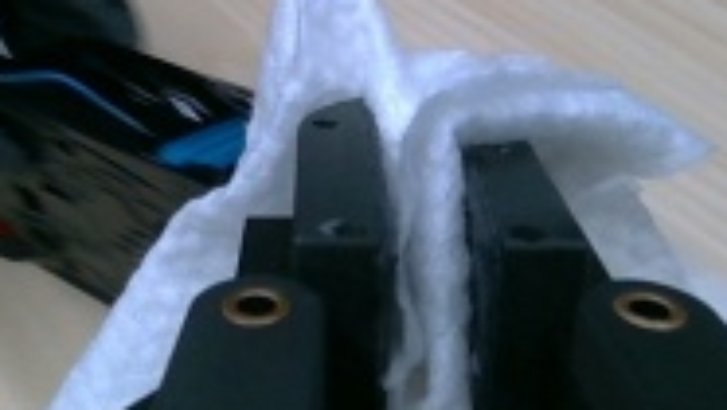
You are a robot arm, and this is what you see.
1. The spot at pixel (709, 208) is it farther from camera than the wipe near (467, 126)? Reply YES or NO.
YES.
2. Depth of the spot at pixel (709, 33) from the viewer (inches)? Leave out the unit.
9.4
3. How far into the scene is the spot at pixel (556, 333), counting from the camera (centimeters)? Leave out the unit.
7.7
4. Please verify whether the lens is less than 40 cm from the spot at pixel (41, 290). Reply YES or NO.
YES.
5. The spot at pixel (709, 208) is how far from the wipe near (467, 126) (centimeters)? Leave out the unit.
12.7
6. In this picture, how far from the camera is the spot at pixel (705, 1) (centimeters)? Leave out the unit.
24.8
